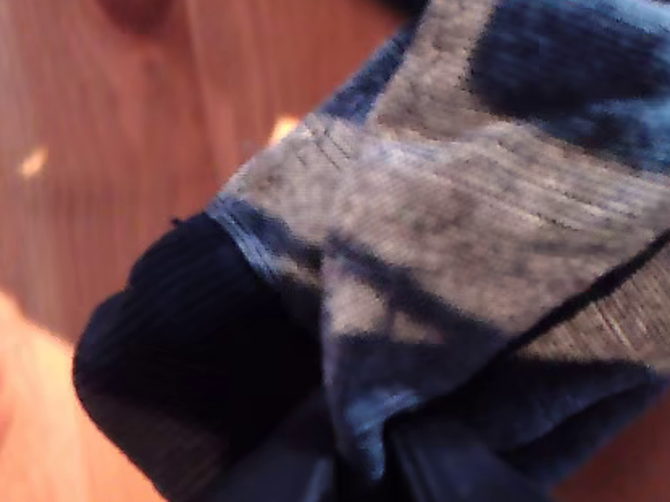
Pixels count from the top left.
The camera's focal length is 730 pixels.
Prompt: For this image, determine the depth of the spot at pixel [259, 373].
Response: 126 millimeters.

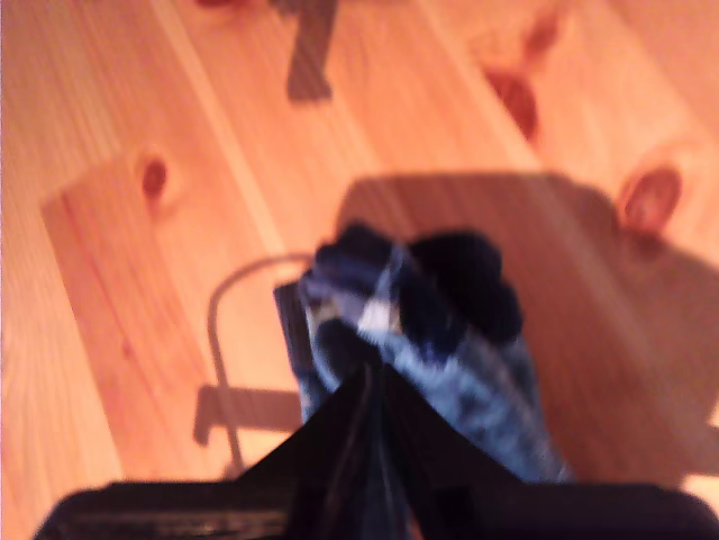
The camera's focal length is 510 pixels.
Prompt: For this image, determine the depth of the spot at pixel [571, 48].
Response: 181 millimeters.

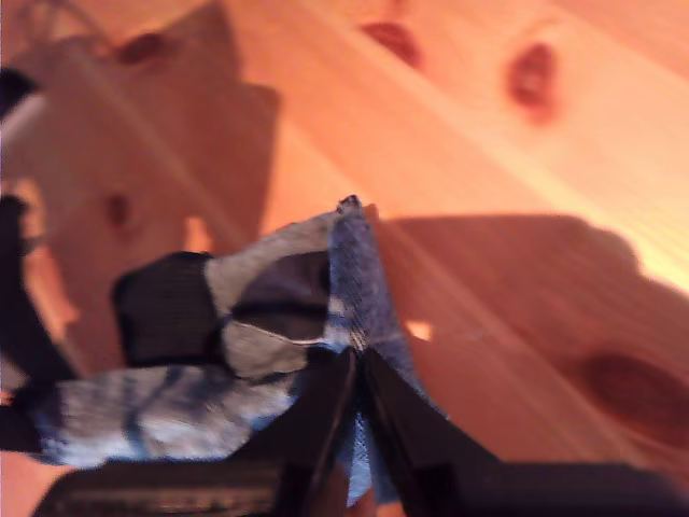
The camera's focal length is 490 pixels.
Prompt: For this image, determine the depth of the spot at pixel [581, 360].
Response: 148 millimeters.

